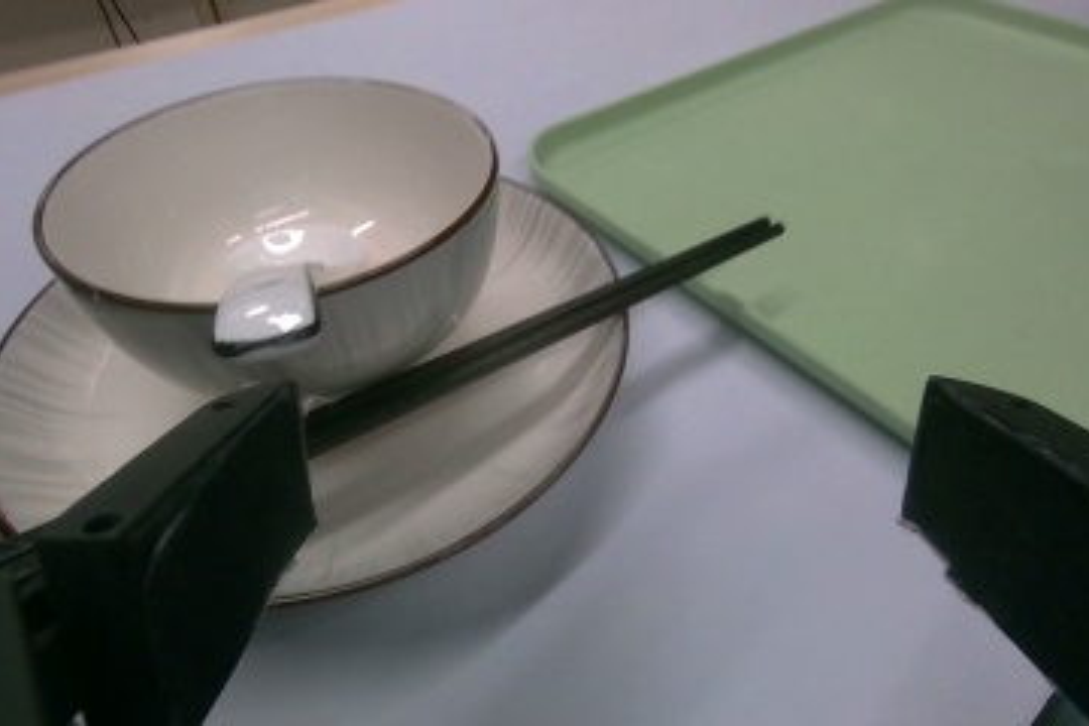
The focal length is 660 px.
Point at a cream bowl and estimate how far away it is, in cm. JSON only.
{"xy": [319, 173], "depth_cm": 21.8}
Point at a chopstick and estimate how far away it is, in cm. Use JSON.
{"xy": [349, 415], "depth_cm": 16.2}
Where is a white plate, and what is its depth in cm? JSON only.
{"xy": [428, 482], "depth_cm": 18.5}
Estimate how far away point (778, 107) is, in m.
0.349
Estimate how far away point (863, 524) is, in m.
0.184
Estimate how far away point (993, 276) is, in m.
0.257
